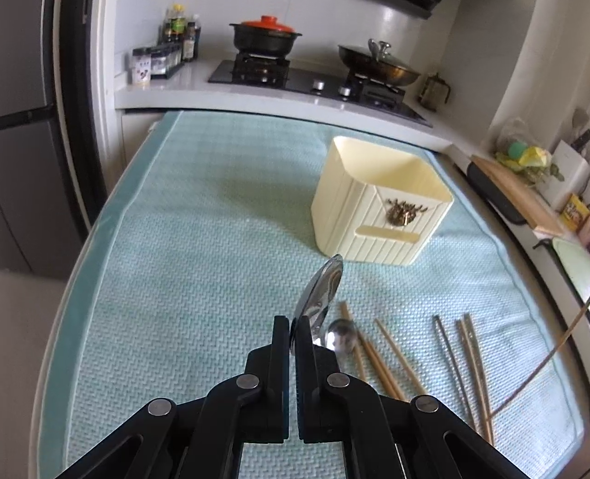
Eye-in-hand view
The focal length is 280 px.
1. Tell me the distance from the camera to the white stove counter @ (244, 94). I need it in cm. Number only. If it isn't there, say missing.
66.4
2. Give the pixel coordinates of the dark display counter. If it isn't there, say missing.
missing
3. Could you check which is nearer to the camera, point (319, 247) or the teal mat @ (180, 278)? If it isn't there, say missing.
teal mat @ (180, 278)
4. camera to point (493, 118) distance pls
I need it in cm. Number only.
83.5
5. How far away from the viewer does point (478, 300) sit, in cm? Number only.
39.7
